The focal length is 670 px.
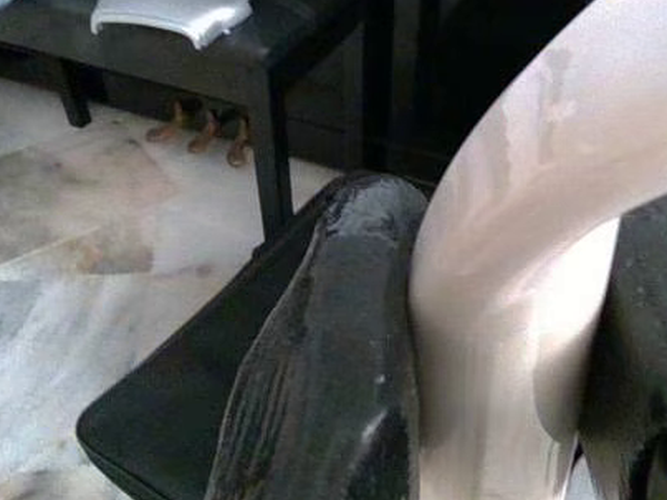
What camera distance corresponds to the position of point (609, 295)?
0.07 meters

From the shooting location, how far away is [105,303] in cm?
105.6

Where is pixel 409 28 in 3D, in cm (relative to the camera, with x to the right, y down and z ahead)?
(10.9, -31.5, 93.3)

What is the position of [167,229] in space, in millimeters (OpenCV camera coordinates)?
(-277, -37, 1168)

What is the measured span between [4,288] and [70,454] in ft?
1.08

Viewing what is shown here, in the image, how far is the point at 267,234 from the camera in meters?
0.90

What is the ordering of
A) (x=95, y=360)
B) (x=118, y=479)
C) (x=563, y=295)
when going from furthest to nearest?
(x=95, y=360) → (x=118, y=479) → (x=563, y=295)

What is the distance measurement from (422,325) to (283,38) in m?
0.69

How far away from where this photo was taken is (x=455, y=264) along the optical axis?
6.1 centimetres

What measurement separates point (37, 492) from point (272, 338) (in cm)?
91.0

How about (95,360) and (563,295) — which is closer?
(563,295)

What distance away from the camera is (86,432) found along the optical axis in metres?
0.63

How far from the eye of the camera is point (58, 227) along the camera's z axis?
118.0 centimetres

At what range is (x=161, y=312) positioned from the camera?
3.414ft

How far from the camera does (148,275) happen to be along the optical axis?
3.589 ft

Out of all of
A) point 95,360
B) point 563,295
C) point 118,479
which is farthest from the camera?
point 95,360

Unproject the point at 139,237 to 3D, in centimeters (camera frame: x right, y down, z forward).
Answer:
(-32.0, -2.3, 115.7)

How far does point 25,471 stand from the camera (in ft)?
2.88

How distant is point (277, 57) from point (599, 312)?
68.4cm

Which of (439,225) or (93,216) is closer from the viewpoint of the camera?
(439,225)

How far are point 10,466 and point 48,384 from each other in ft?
0.37

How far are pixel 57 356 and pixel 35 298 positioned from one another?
12.4 cm
